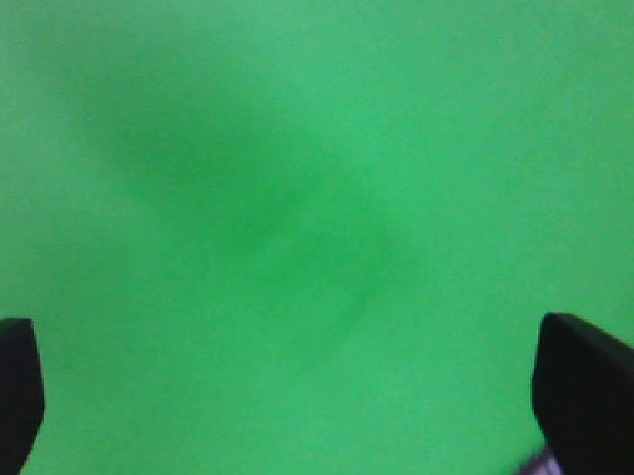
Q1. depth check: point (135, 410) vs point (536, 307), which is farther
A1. point (536, 307)

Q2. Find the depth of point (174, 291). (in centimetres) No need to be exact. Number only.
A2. 27

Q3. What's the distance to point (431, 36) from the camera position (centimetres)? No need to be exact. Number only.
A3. 30

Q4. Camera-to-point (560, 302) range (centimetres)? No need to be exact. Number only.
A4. 32

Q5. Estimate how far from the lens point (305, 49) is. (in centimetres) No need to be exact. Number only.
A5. 28

